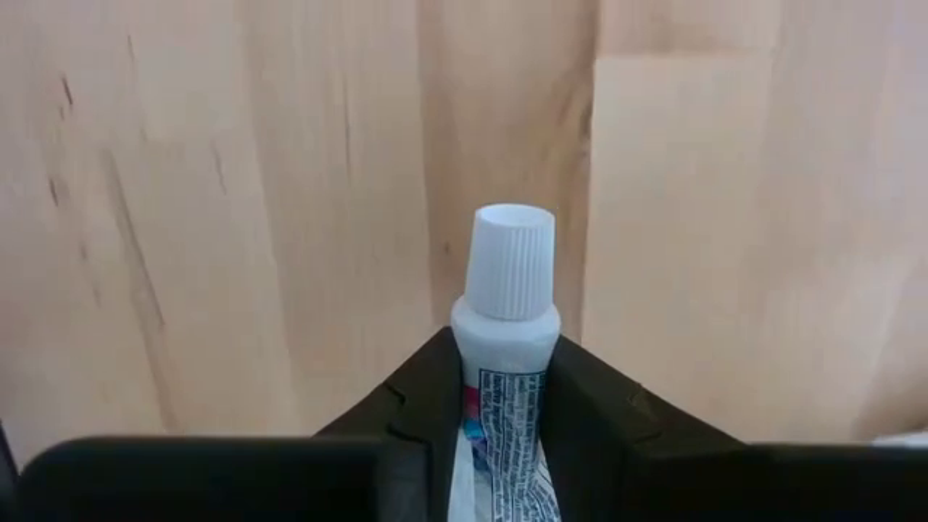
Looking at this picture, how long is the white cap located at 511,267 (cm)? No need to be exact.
About 2 cm
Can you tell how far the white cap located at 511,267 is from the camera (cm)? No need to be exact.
About 9 cm
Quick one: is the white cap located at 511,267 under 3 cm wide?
Yes
